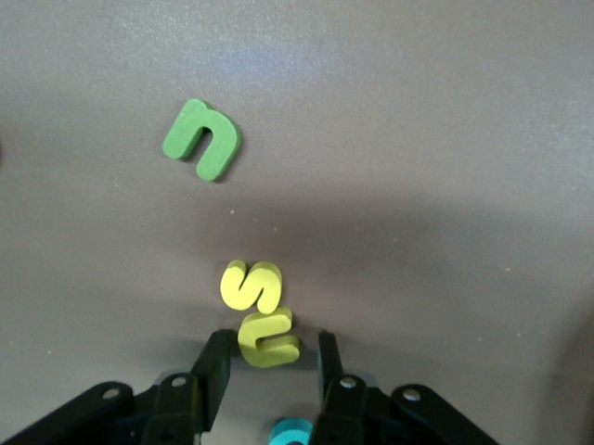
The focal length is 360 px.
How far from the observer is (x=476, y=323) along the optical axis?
157 millimetres

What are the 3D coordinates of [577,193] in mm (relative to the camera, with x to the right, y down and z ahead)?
(113, -12, 144)

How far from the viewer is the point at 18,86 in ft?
0.44

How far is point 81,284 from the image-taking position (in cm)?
15.3

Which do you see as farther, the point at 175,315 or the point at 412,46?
the point at 175,315

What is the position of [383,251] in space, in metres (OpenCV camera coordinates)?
(0.035, 0.012, 0.150)

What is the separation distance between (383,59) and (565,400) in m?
0.17

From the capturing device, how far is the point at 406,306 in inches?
6.13

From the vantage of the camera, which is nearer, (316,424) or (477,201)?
(316,424)

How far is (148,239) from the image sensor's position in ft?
0.49

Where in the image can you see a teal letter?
[292, 433]

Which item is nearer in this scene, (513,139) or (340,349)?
(513,139)

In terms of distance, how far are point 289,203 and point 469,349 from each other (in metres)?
0.10

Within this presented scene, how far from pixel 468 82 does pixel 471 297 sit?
0.09 meters

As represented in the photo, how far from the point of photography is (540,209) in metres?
0.15

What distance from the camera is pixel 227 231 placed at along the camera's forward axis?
0.15 metres

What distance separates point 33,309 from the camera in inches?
6.13

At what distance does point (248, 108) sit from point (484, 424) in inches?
7.04
